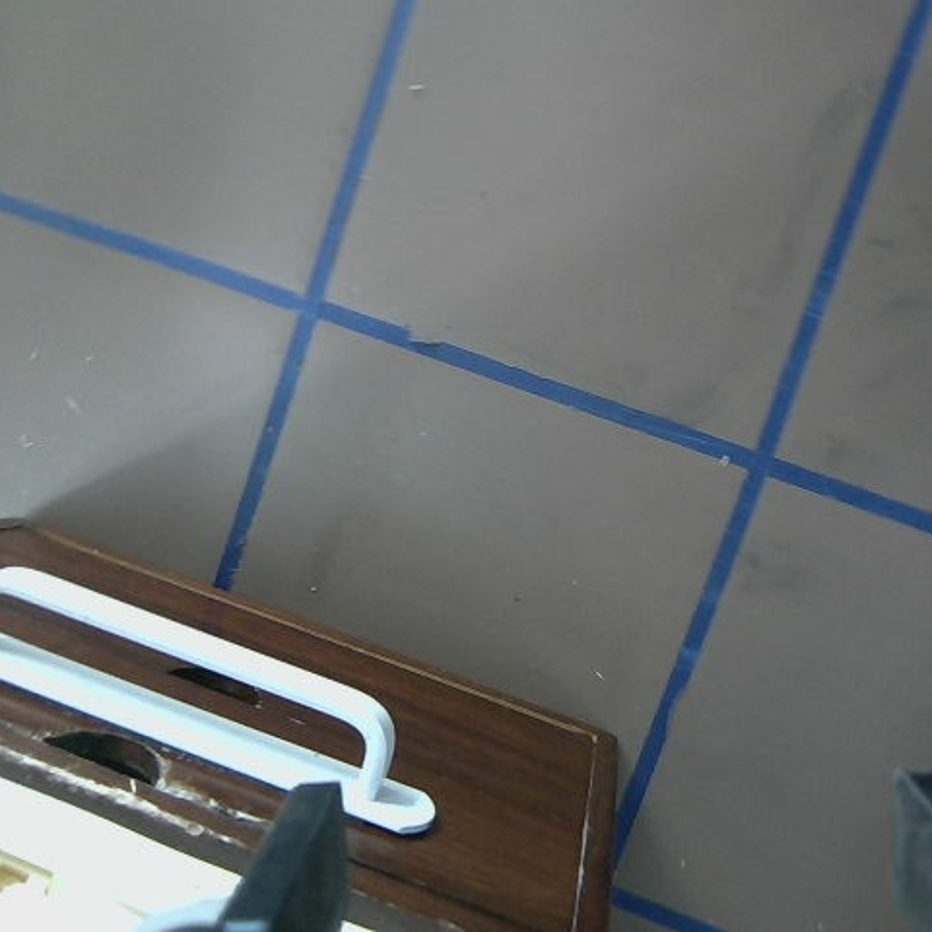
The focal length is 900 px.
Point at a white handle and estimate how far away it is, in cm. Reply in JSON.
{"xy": [379, 800], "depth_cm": 31.2}
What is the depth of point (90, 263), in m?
0.479
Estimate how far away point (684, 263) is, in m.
0.445
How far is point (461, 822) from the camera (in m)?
0.327
